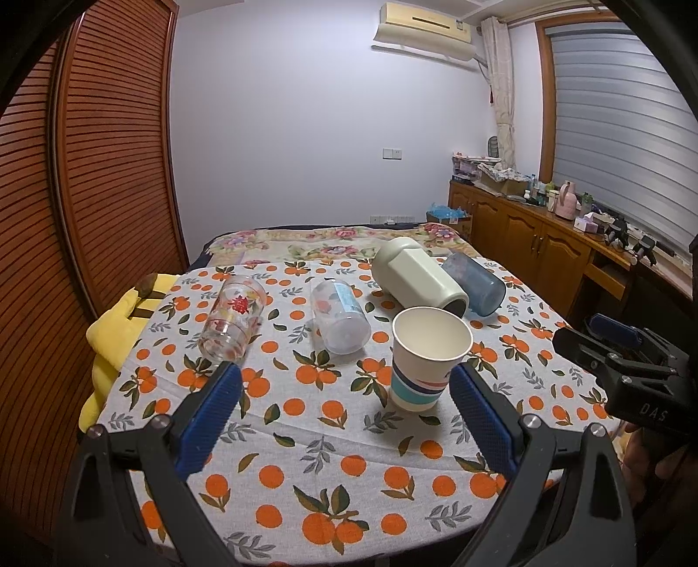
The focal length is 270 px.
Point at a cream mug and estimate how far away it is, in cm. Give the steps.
Pixel: (419, 275)
Edge pixels: (398, 302), (438, 264)
Apparent size = sqrt((438 - 398)^2 + (302 - 264)^2) = 55 px
Physical size ≈ 7.4 cm
Depth = focal length * physical size / apparent size = 270 * 7.4 / 55 = 36.3 cm
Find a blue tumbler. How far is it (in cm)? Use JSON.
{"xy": [478, 281], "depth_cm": 35.9}
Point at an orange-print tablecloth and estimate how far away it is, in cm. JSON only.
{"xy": [332, 441], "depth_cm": 20.6}
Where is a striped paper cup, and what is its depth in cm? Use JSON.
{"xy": [425, 360], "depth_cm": 18.8}
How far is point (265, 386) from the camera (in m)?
0.26
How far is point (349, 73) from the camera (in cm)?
162.0
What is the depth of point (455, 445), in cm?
19.9
